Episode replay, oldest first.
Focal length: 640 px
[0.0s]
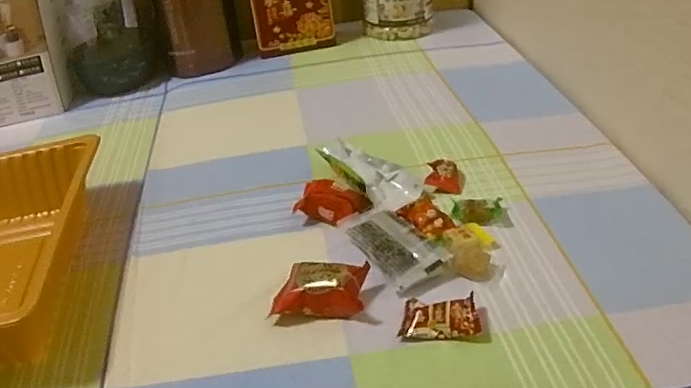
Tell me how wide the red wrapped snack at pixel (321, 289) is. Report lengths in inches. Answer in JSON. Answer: {"estimate_in": 1.5}
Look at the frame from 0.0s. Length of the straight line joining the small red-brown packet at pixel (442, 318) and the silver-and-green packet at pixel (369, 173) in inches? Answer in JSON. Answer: {"estimate_in": 7.1}
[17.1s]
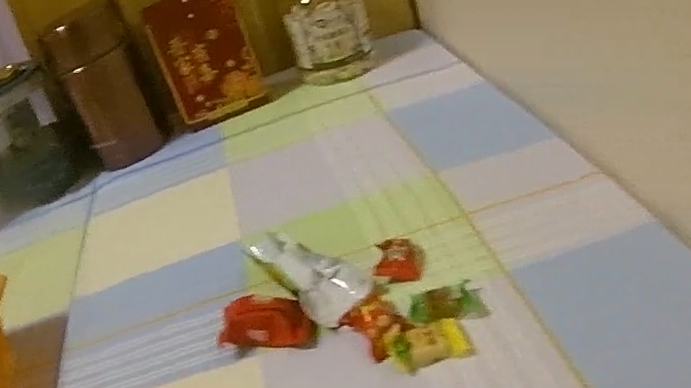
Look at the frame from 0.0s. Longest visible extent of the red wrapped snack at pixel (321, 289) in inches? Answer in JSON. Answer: {"estimate_in": 2.3}
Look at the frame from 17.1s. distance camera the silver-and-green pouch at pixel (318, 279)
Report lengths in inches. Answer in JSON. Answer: {"estimate_in": 17.2}
